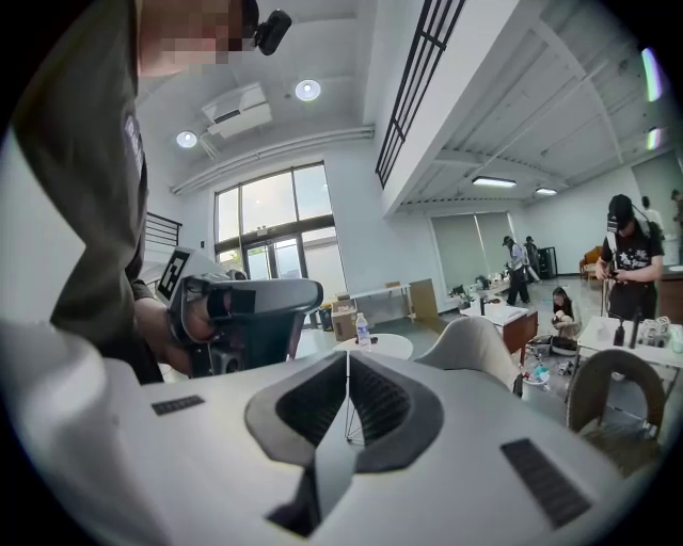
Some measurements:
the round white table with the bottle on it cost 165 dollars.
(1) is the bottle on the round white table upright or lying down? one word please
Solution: upright
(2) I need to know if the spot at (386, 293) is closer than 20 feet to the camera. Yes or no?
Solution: Yes
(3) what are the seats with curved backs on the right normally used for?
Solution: sitting on
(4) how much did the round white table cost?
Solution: the round white table cost 165 dollars.
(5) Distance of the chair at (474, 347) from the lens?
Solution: 2.0 feet
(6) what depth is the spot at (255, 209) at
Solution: 12.8 feet
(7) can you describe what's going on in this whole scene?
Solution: it's a fisheye view of a bright, high-ceilinged room with white walls and big windows, with a gripper's dark jaws at the bottom. someone on the left is holding a handheld device with a black and white marker on it. other people are standing or sitting around cluttered tables on the right.
